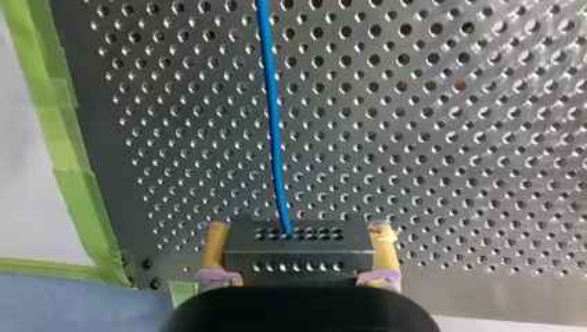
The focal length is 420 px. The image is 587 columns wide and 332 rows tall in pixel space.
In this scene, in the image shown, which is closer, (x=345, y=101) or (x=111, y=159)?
(x=345, y=101)

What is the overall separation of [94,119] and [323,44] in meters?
0.20

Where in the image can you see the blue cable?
(273, 116)

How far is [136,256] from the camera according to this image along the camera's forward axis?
17.34 inches

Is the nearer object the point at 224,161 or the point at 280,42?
the point at 280,42

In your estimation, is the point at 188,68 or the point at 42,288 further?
the point at 42,288

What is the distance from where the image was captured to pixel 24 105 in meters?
0.35

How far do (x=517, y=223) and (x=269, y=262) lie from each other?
0.31m

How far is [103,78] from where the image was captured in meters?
0.32

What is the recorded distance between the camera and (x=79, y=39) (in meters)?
0.31

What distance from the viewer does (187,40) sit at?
0.29m

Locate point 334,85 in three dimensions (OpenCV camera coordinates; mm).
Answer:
(27, -65, 293)

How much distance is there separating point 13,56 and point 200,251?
0.759ft

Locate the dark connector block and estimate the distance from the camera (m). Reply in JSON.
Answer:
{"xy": [298, 252], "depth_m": 0.101}

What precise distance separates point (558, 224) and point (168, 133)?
1.081 feet

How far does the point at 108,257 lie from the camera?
17.67 inches

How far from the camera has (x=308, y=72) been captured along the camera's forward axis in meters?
0.29

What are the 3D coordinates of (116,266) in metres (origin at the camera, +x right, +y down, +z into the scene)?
(-0.192, 0.096, 0.452)

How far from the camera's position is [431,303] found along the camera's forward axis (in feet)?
1.34
